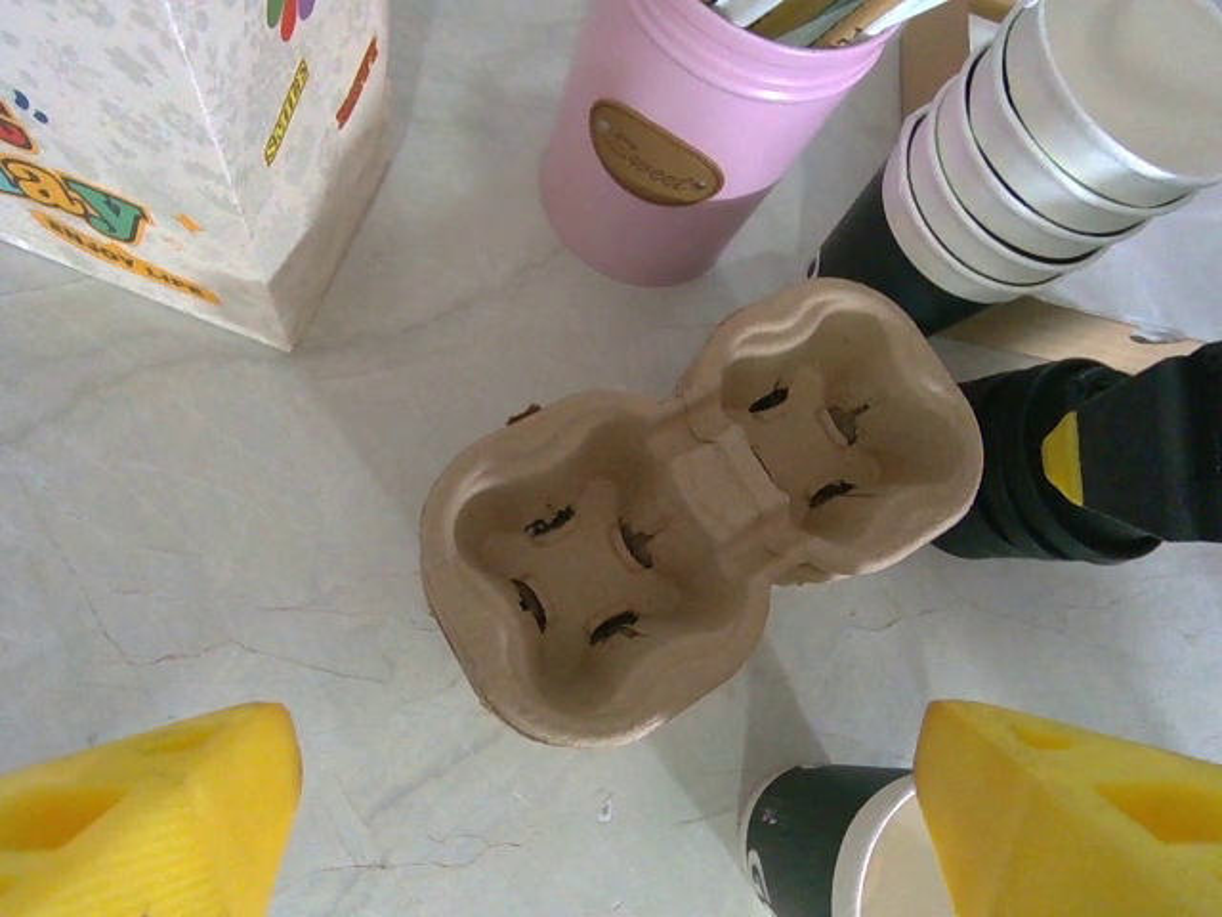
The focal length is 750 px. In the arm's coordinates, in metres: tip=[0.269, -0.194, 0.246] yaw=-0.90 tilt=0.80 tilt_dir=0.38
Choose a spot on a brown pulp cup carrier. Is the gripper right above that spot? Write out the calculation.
Brown pulp cup carrier: pixel (608, 539)
Where the gripper would land: (443, 711)
Gap right in the picture ≈ 0.056 m
Gap up in the picture ≈ 0.064 m
Picture right, in the arm's axes = (cos(yaw), sin(yaw)) = (cos(-0.90), sin(-0.90)) = (0.622, -0.783)
Picture up, in the arm's axes = (-sin(yaw), cos(yaw)) = (0.783, 0.622)
Move = gap right · picture right + gap up · picture up = 0.056 · (0.622, -0.783) + 0.064 · (0.783, 0.622) = (0.085, -0.004) m
Target = tip + move = (0.269, -0.194) + (0.085, -0.004) = (0.354, -0.198) m
Length of the move = √(0.085² + (-0.004)²) = 0.085 m
Lined up (within 0.02 m)? 0.085 ≥ 0.02, so no
